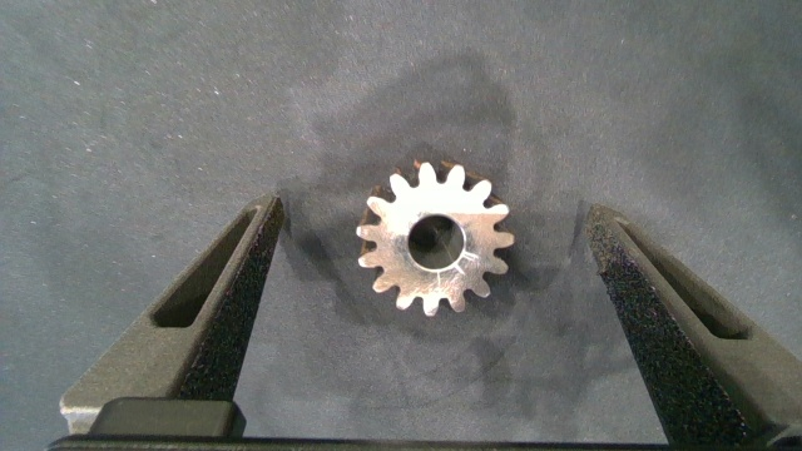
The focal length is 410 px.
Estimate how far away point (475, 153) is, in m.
0.127
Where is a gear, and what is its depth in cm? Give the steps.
Position in the image: (435, 237)
Edges: (422, 165), (443, 297)
Size in the image = sqrt((443 - 422)^2 + (297 - 165)^2) = 134 px
Actual size ≈ 3.9 cm
Distance = focal length * actual size / size in the image = 410 * 3.9 / 134 = 11.9 cm
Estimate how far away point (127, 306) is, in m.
0.134
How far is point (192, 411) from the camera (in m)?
0.060
